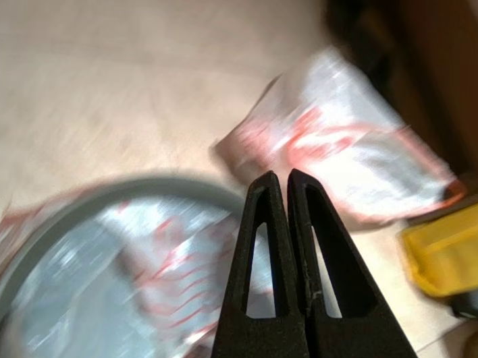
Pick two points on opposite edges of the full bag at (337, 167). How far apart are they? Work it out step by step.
Actual size ~ 36.3 cm
Edge pixels: (265, 90), (389, 223)
Size in the image = sqrt((389 - 265)**2 + (223 - 90)**2) = 182 px
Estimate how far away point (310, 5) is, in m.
1.201
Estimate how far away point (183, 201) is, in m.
0.321
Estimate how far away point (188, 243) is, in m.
0.337
